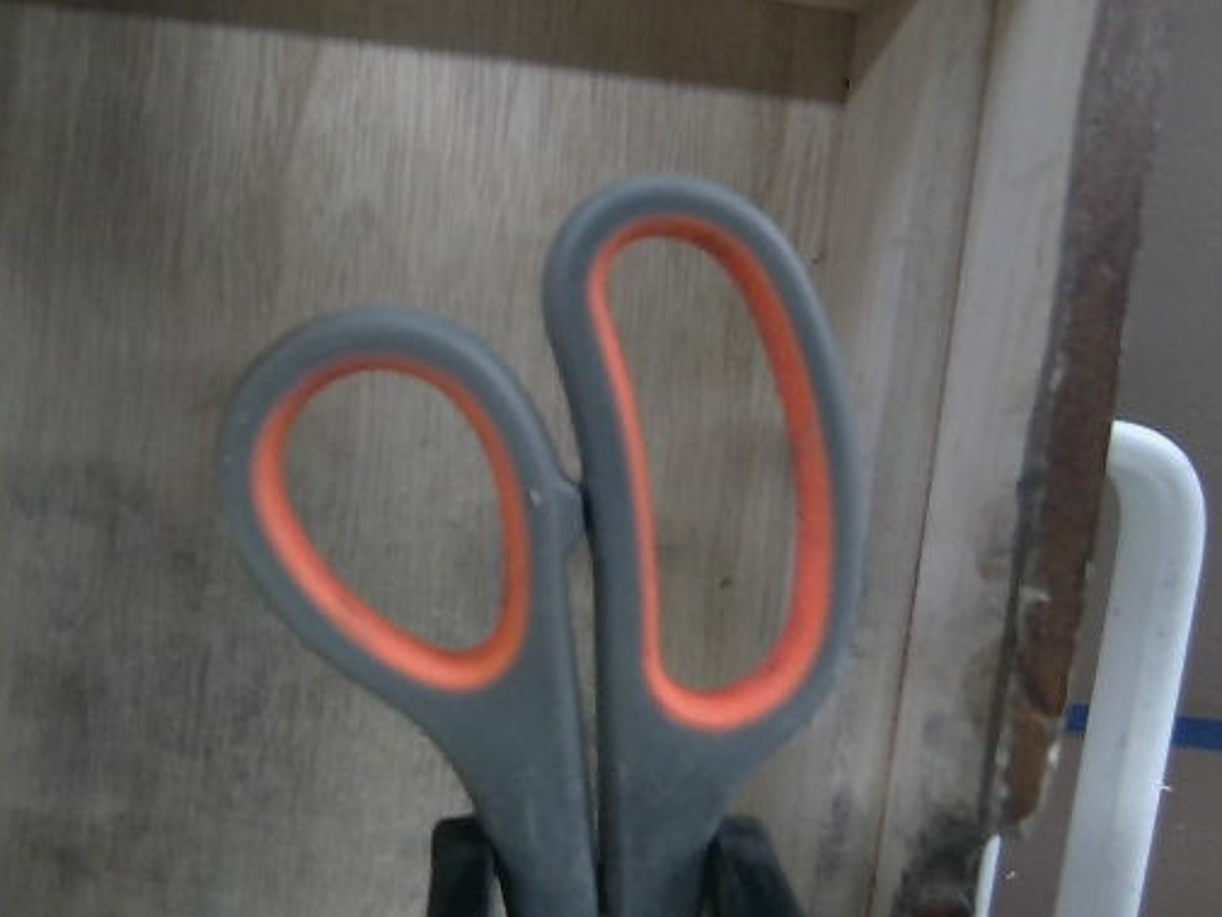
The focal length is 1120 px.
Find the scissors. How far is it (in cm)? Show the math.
Location: (598, 894)
Endpoints: (417, 722), (853, 438)
Size in pixels = √((853 − 417)² + (722 − 438)²) = 520 px
Physical size ≈ 6.7 cm
Distance = focal length × physical size / size in pixels = 1120 × 6.7 / 520 = 14.4 cm
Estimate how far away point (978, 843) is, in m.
0.166
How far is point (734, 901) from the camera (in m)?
0.134
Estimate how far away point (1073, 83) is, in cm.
15.4
